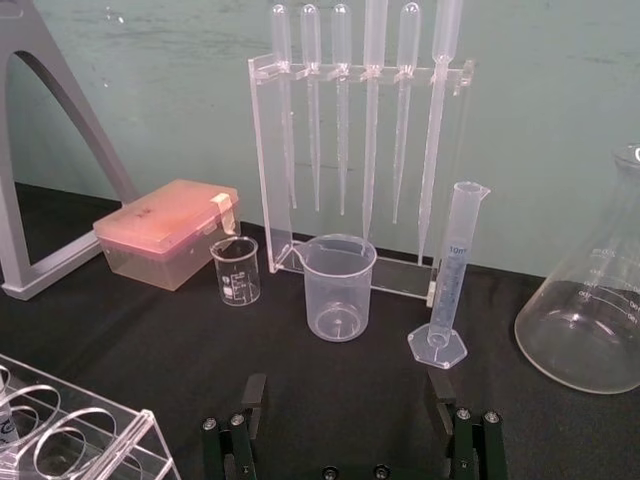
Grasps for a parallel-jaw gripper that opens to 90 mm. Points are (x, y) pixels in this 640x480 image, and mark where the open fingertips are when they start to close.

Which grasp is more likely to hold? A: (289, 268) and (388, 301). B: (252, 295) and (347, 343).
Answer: A

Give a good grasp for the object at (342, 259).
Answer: [[284, 284], [388, 284]]

